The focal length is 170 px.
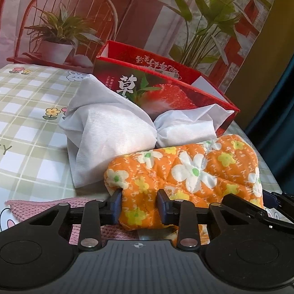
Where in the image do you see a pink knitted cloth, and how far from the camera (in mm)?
(29, 206), 152 mm

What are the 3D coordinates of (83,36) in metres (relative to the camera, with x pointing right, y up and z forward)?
(-0.219, 0.396, 0.477)

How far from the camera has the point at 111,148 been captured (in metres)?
0.20

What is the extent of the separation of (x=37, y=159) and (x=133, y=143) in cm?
14.0

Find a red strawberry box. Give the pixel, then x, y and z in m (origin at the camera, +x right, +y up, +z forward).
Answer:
(165, 90), at (0.031, 0.094, 0.273)

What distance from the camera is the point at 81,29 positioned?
1.507 ft

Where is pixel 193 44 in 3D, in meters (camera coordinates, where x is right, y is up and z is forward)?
(0.170, 0.370, 0.520)

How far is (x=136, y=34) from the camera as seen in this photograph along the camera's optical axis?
49.4 cm

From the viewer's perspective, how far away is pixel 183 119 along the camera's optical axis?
0.26 m

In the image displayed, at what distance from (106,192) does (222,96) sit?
34.0 centimetres

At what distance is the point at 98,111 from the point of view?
20.9 cm

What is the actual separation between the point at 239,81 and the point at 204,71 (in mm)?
182

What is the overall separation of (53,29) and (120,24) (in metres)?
0.25

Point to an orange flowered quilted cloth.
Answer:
(188, 172)

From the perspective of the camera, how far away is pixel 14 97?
10.69 inches

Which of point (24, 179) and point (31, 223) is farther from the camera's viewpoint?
point (24, 179)

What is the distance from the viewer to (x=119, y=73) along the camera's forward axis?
243mm

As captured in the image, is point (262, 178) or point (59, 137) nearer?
point (59, 137)

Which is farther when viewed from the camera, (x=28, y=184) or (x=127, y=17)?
(x=127, y=17)

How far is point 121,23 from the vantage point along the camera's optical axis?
1.515 ft
